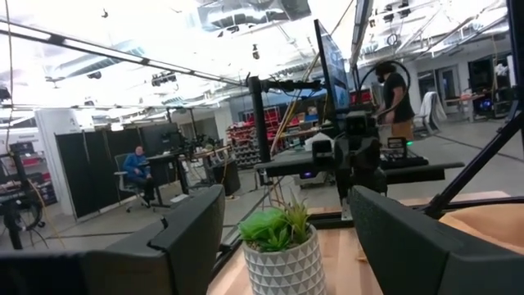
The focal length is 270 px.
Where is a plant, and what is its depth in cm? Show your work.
Location: (273, 229)
Opposite edges: (249, 245), (306, 211)
Size in pixels = √((306 − 249)² + (245 − 211)²) = 66 px
True size ≈ 11.8 cm
Depth = focal length × true size ÷ size in pixels = 270 × 11.8 ÷ 66 = 48.3 cm
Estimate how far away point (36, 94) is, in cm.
463.7
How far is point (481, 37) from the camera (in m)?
4.710
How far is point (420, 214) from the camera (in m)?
0.077
